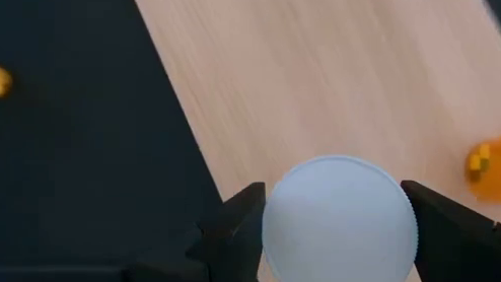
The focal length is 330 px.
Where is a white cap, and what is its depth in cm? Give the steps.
Position in the image: (340, 227)
Edges: (263, 226), (416, 240)
Span in pixels = sqrt((416 - 263)^2 + (240 - 226)^2) = 154 px
Physical span: about 4.3 cm
Distance from the camera = focal length * physical span / span in pixels = 330 * 4.3 / 154 = 9.2 cm
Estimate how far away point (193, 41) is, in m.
0.192
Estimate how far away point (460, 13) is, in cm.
20.3
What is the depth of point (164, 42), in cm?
19.1
